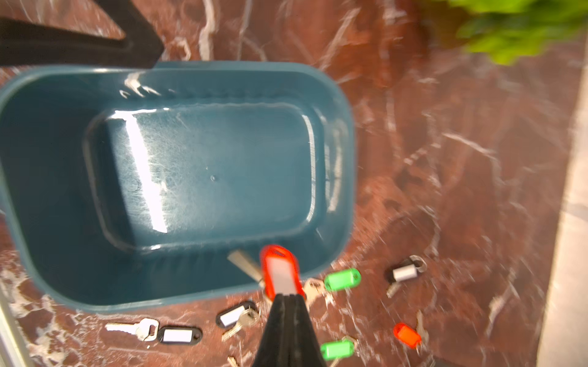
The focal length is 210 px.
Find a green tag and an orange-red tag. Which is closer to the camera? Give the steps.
Green tag: pixel (344, 279), depth ~ 26.3 cm
Orange-red tag: pixel (407, 335), depth ~ 29.7 cm
Compare the depths: 26.3 < 29.7
Closer to the camera: green tag
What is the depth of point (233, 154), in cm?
21.1
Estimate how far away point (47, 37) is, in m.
0.073
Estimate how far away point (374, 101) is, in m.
0.229
